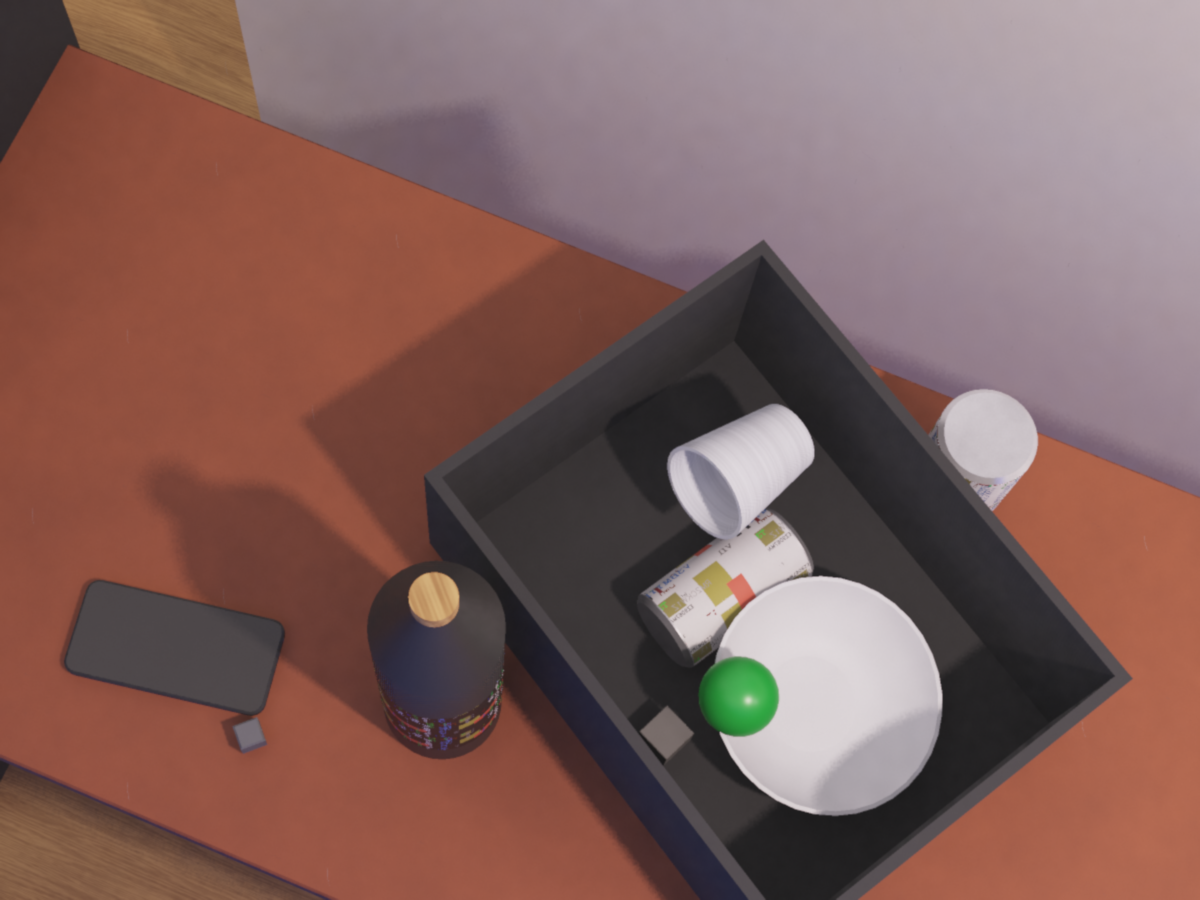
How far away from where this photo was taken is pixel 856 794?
1474mm

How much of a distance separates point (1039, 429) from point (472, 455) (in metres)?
1.033

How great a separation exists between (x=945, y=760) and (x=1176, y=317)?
60.0 cm

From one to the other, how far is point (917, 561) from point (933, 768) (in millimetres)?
159

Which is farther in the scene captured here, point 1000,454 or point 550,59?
point 550,59

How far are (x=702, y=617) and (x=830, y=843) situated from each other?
0.634 ft

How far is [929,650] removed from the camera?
58.77 inches

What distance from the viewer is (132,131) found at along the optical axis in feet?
5.389

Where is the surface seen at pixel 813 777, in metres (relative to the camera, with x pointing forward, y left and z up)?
(1.489, -0.157, -0.241)

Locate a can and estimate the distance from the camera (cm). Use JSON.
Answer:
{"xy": [987, 441], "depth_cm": 148.1}

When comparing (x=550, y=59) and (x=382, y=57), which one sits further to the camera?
(x=382, y=57)

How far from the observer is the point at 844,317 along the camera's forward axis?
7.178 ft

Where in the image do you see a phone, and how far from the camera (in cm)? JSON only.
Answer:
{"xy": [175, 647], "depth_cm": 150.2}

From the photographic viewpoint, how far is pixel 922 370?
223.2 cm

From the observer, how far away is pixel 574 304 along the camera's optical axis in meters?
1.616

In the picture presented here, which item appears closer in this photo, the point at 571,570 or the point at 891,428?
the point at 891,428

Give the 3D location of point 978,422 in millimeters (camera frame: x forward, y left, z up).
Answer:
(1486, -277, 20)

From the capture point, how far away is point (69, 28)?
1654 millimetres

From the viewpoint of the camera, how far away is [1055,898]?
1.488 m
